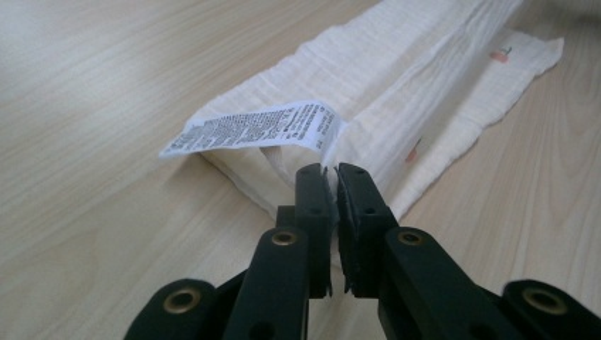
- the surface at 167,71 camera distance: 8.2 inches
- true distance the surface at 247,41 to the surface at 529,240: 8.8 inches
- nearer to lens (the surface at 247,41 / the surface at 583,292): the surface at 583,292
- the surface at 301,41 z-depth: 9.5 inches
- the surface at 272,265 or the surface at 104,288 farther away: the surface at 104,288
- the surface at 583,292 → the surface at 167,71 length: 10.4 inches
